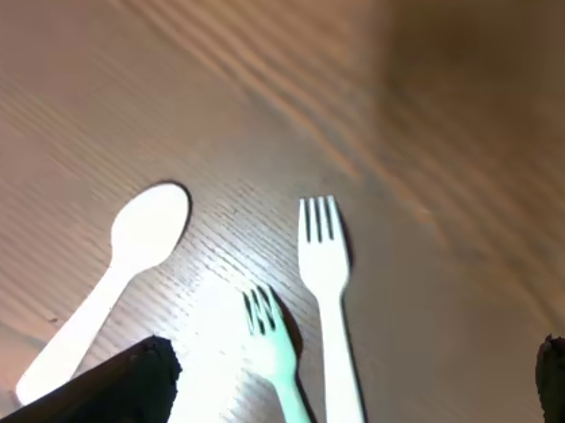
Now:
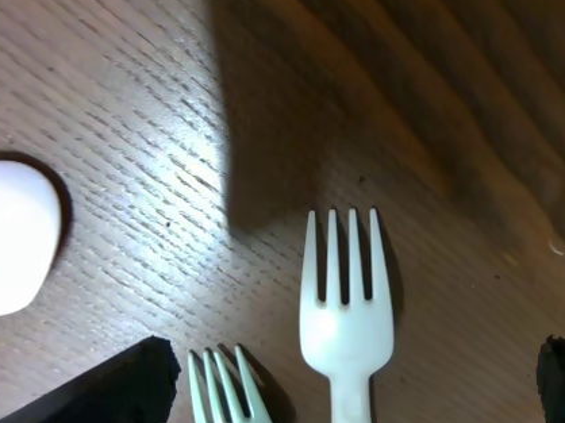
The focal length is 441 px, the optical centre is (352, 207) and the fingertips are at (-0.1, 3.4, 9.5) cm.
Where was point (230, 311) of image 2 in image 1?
[265, 263]
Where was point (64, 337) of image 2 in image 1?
[174, 286]
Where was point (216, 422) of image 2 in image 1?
[256, 332]
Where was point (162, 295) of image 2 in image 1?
[230, 255]
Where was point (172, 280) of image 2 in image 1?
[235, 245]
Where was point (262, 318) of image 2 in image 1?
[281, 265]
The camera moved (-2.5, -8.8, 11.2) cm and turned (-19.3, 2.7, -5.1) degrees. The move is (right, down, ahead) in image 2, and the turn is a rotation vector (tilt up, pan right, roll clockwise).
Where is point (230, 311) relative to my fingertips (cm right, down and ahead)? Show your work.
Same point in image 1: (265, 263)
Lens distortion: small
Corrected for the turn = (265, 263) rotated by (19.3, -2.7, 5.1) degrees = (243, 103)
Disparity in y = 103 - 311 = -208 px
Pixels from centre = 103 - 207 = -104 px
Depth = (focal length · move down - pixels from centre · move ahead) / disparity = (441 · (-8.8) - (-104) · 11.2) / (-208) = (-3880.8 - (-1164.8)) / (-208) = -2716 / (-208) = 13.1 cm
Right of the camera = (x - centre x) · depth / focal length = (230 - 352) · 13.1 / 441 = -3.6 cm
Down from the camera = (y - centre y) · depth / focal length = (311 - 207) · 13.1 / 441 = 3.1 cm
Offset = (right, down, depth) - fingertips = (-3.6, 3.1, 13.1) - (-0.1, 3.4, 9.5) = (-3.5, -0.3, 3.6) cm
Would closing now pinch that exact spot? no
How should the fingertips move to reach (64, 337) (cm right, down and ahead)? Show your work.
Same point in image 1: (174, 286)
Lens distortion: small
Corrected for the turn = (174, 286) rotated by (19.3, -2.7, 5.1) degrees = (149, 119)
Disparity in y = 119 - 337 = -218 px
Pixels from centre = 119 - 207 = -88 px
Depth = (focal length · move down - pixels from centre · move ahead) / disparity = (441 · (-8.8) - (-88) · 11.2) / (-218) = (-3880.8 - (-985.6)) / (-218) = -2895.2 / (-218) = 13.3 cm
Right of the camera = (x - centre x) · depth / focal length = (64 - 352) · 13.3 / 441 = -8.7 cm
Down from the camera = (y - centre y) · depth / focal length = (337 - 207) · 13.3 / 441 = 3.9 cm
Offset = (right, down, depth) - fingertips = (-8.7, 3.9, 13.3) - (-0.1, 3.4, 9.5) = (-8.6, 0.5, 3.8) cm
Would closing now pinch that exact spot? no
